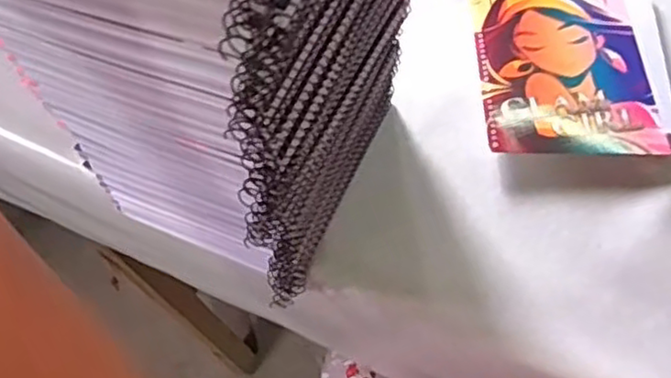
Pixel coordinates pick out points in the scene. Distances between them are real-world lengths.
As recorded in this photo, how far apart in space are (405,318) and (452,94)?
216 millimetres

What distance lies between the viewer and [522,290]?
492 mm

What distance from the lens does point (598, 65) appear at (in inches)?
22.76

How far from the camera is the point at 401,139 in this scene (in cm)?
56.6

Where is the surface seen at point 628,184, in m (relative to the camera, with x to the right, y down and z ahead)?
(0.236, -0.003, 0.533)

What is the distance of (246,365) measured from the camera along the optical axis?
123.4 cm

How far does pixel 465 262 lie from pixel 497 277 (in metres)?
0.03

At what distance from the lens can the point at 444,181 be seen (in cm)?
54.2

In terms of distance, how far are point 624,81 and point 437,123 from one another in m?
0.16

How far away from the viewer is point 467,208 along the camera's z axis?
0.53 meters

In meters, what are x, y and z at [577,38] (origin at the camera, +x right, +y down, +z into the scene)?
(0.215, -0.133, 0.590)

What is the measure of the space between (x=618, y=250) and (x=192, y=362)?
0.91m

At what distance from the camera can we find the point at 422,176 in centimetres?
54.4

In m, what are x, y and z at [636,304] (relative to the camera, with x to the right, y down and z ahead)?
(0.221, 0.084, 0.485)

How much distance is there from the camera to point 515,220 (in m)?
0.53

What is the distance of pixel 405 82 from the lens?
0.60 m
